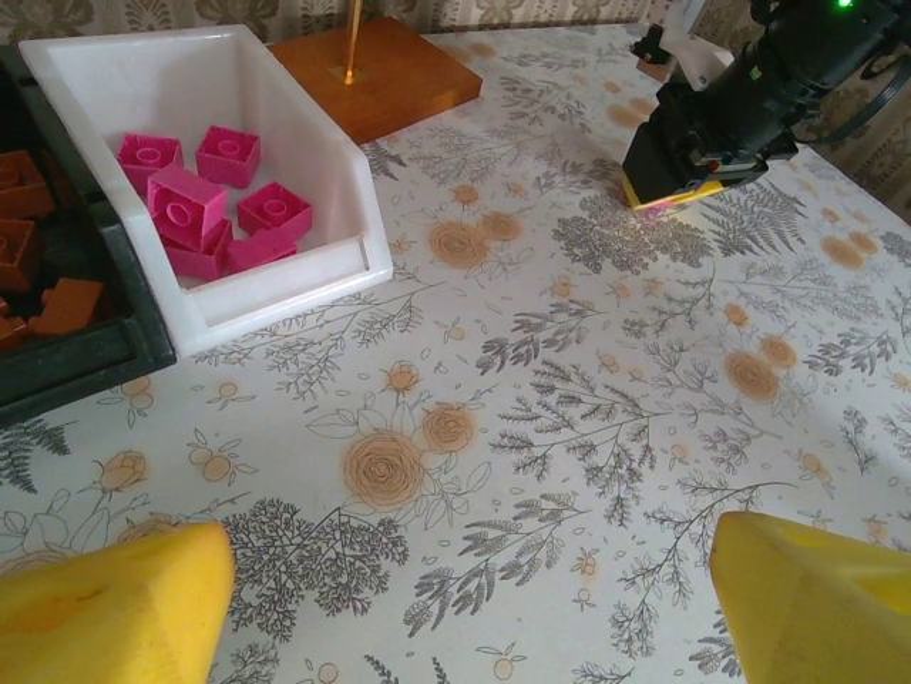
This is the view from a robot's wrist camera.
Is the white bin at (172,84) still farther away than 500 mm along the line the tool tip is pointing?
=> No
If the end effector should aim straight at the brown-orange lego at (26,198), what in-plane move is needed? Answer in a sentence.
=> That's 235 mm to the left and 13 mm up.
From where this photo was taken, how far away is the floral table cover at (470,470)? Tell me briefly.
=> 287 mm.
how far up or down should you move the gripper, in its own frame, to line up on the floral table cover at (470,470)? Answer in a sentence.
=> In gripper coordinates, the vertical correction needed to align with the floral table cover at (470,470) is 113 mm down.
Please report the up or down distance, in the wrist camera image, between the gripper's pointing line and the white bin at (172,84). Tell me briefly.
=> 67 mm up in the tool frame.
